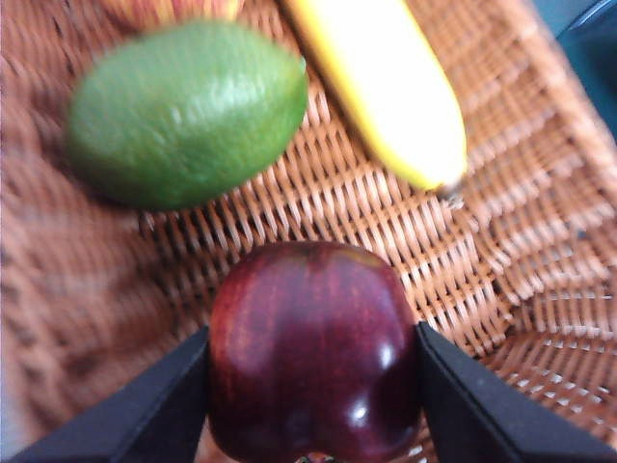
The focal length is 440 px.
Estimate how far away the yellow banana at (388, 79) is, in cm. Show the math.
True span: about 4.0 cm
Opposite edges: (343, 106), (433, 54)
Span in the image = sqrt((433 - 343)^2 + (106 - 54)^2) = 104 px
Distance = focal length * true span / span in the image = 440 * 4.0 / 104 = 16.9 cm
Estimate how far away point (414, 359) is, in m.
0.109
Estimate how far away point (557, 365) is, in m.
0.163
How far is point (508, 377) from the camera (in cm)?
16.9
